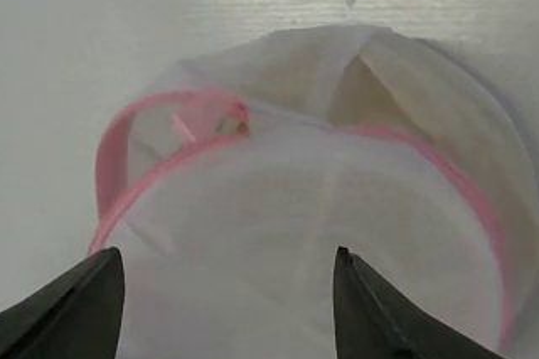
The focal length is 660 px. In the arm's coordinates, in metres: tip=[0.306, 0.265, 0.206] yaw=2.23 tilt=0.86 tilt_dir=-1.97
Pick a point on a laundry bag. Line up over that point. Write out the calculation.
Laundry bag: at (287, 147)
Spot straight below the gripper: (352, 212)
Error right in the image ≈ -0.018 m
Error up in the image ≈ 0.022 m
Image right, in the arm's axes = (cos(yaw), sin(yaw)) = (cos(2.23), sin(2.23)) = (-0.612, 0.790)
Image up, in the arm's axes = (-sin(yaw), cos(yaw)) = (-0.790, -0.612)
Move = error right · image right + error up · image up = -0.018 · (-0.612, 0.790) + 0.022 · (-0.790, -0.612) = (-0.006, -0.028) m
Goal = tip + move = (0.306, 0.265) + (-0.006, -0.028) = (0.300, 0.237) m
Distance to move = √((-0.006)² + (-0.028)²) = 0.029 m
Already lined up (within 0.02 m)? 0.029 ≥ 0.02, so no
